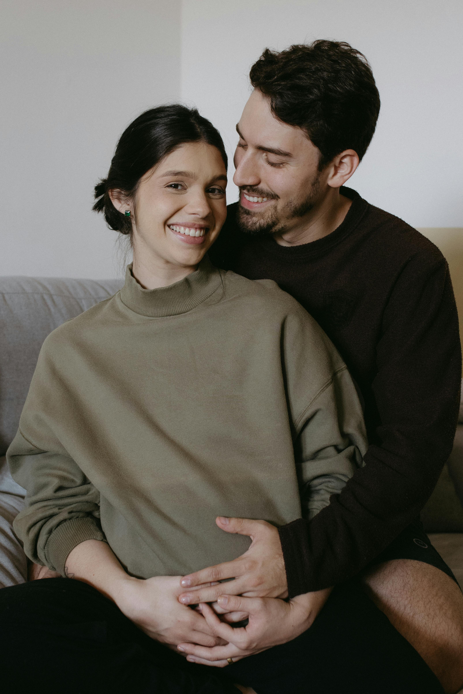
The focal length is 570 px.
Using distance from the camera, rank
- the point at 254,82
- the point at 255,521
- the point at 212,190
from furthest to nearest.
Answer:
the point at 254,82 > the point at 212,190 > the point at 255,521

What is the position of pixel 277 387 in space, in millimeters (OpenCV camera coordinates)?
(86, 77, 1073)

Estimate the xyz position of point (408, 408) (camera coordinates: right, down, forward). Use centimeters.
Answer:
(37, 13, 118)

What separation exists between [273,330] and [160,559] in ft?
1.54

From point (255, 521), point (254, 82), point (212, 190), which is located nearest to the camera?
point (255, 521)

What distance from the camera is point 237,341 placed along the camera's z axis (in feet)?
3.68

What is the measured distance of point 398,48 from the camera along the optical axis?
89.7 inches

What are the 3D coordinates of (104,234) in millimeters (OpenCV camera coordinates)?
(-592, -526, 2664)

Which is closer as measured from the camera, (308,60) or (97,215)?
(308,60)

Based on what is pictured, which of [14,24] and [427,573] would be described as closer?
[427,573]

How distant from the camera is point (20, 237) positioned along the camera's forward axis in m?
2.35

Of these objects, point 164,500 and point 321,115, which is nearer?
point 164,500

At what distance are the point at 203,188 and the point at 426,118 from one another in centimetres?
153

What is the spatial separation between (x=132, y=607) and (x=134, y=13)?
267 cm

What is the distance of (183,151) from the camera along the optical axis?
1.12 meters

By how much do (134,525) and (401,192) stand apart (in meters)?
1.90

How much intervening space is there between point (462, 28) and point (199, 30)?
133cm

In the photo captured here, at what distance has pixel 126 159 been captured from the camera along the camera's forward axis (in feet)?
3.88

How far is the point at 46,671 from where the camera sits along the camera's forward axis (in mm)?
813

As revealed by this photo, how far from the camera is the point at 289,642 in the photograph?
957 millimetres

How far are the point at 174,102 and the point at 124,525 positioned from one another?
2581 millimetres

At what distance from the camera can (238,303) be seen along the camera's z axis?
1.17 metres

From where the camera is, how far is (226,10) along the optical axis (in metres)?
2.79
